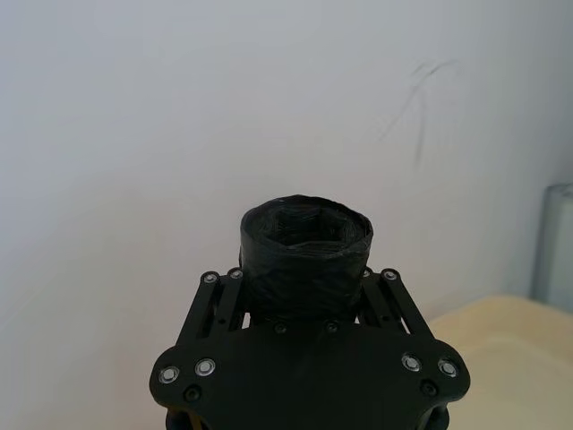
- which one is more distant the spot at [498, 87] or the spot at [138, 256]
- The spot at [498, 87]
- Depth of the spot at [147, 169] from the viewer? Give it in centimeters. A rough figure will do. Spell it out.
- Thirty-two centimetres
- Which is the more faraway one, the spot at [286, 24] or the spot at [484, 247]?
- The spot at [484, 247]
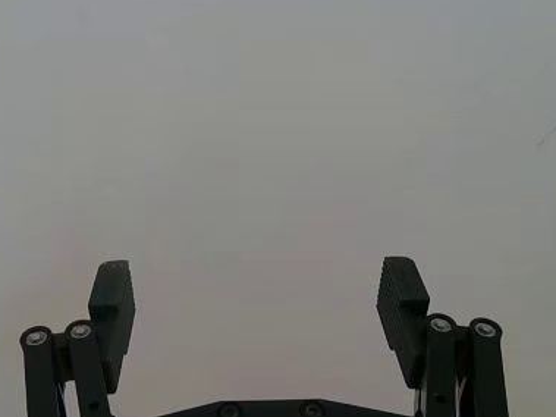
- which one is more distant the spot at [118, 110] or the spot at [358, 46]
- The spot at [358, 46]
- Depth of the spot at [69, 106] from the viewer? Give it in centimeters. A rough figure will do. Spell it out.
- Thirty centimetres
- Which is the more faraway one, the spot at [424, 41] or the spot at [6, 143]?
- The spot at [424, 41]
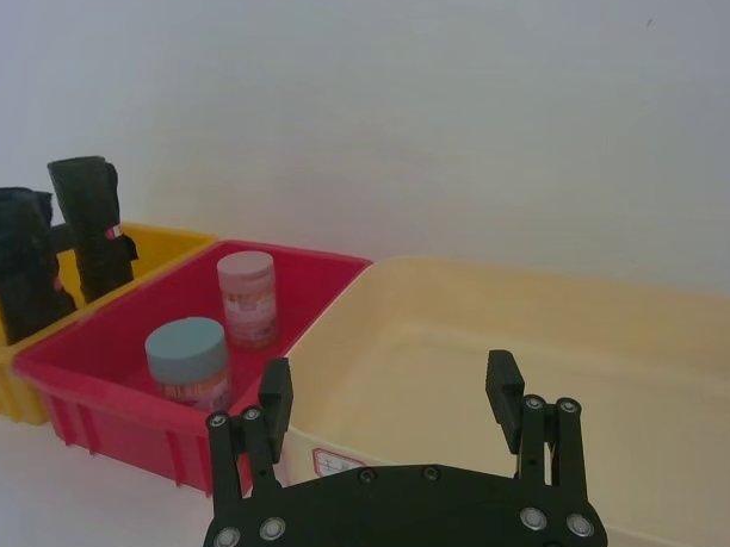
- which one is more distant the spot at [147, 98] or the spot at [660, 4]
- The spot at [147, 98]
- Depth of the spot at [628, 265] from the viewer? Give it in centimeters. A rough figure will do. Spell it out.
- Forty-three centimetres
